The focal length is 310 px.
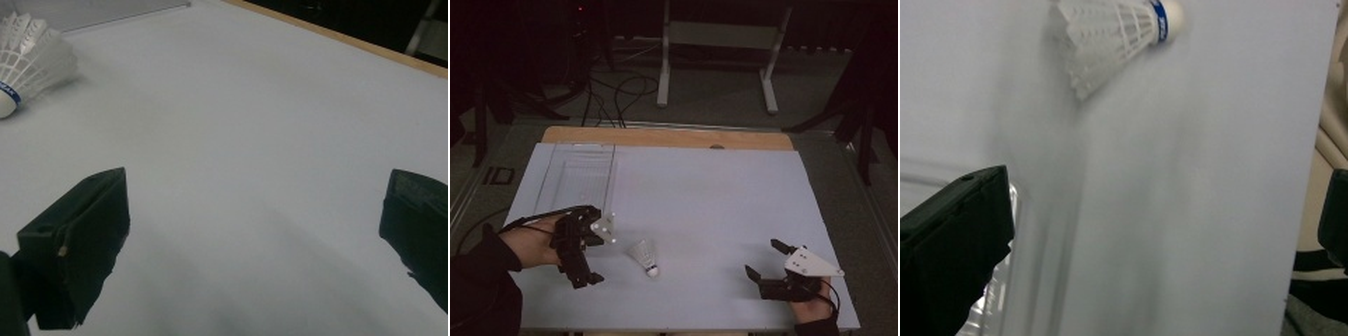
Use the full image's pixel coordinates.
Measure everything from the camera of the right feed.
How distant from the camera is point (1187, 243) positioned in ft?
0.701

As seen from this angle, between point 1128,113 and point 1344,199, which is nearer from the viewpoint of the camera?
point 1344,199

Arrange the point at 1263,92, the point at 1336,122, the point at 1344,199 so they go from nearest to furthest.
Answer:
the point at 1344,199 < the point at 1263,92 < the point at 1336,122

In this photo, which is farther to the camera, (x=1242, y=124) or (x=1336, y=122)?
(x=1336, y=122)

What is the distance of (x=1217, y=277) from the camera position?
0.213 meters

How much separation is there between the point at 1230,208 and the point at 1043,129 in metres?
0.139

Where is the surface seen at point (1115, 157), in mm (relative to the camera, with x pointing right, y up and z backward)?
(-6, 7, -215)

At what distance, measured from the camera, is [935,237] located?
0.062m

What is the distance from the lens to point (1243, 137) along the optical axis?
0.687 ft

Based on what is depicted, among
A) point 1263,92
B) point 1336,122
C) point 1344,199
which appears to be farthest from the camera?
point 1336,122

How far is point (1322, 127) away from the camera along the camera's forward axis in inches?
10.16

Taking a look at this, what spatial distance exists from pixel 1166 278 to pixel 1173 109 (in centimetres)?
11.6

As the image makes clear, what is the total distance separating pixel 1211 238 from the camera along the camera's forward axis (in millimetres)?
213

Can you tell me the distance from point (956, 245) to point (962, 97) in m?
0.180

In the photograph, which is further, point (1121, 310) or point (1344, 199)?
point (1121, 310)

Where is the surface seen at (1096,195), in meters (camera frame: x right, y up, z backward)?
(-0.018, -0.019, -0.216)

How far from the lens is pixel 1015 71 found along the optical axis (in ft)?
0.710

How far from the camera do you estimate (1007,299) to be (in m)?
0.221

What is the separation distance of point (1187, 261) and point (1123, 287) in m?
0.047

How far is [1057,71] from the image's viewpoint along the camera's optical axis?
21.5 centimetres

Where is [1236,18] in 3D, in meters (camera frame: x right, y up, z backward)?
(0.076, 0.101, -0.207)

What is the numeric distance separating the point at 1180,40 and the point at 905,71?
19.0 centimetres

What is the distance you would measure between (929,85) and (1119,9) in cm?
14.3
